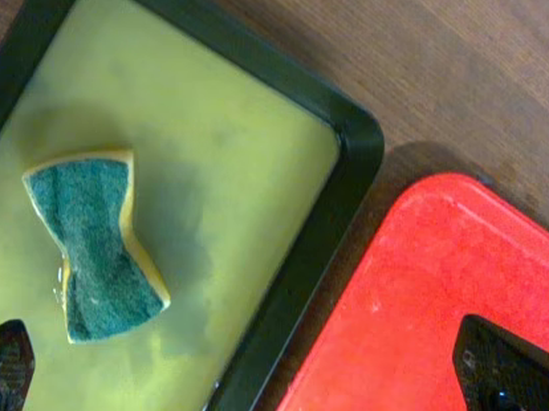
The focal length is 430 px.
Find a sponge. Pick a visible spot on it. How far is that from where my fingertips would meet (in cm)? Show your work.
Where the fingertips would meet: at (242, 341), depth ≈ 9.5 cm
Sponge: at (78, 187), depth ≈ 20.7 cm
Forward = object depth - fingertip depth = 20.7 - 9.5 = 11.2 cm
Right of the fingertips ≈ -8.0 cm
Down from the fingertips ≈ -3.4 cm
Straight-line distance = √(forward² + right² + down²) = √(11.2² + (-8.0)² + (-3.4)²) = 14.2 cm
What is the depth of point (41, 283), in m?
0.232
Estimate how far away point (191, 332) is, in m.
0.256
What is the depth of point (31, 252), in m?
0.229
